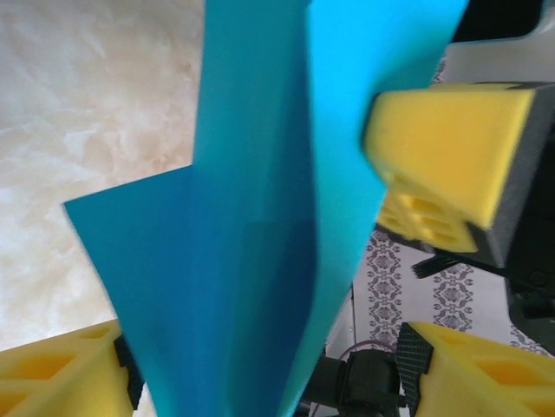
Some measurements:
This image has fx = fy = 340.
**Depth to the spot at (326, 16), please. Answer in centimetres. Format: JSON**
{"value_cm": 6.6}

**Quick check: how far is the spot at (326, 16) from the spot at (515, 255)? Answer in centimetres. Format: JSON**
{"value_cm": 10.6}

**Camera distance of the spot at (12, 202)? Answer in centimetres. Format: JSON**
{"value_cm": 17.4}

**Answer this for the image: the spot at (165, 107) closer to the camera than the spot at (89, 380)? Format: JSON**
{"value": false}

**How far away from the viewer does the spot at (515, 255) sit? Answer in centimetres. Format: JSON**
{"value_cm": 11.9}

**Please compare the spot at (67, 52) and the spot at (372, 168) and say which is nearer to the camera. Format: JSON**
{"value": "spot at (372, 168)"}

**Please determine how far apart the spot at (165, 107) and the spot at (67, 52) are. Answer in centimetres. Format: JSON**
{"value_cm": 7.9}

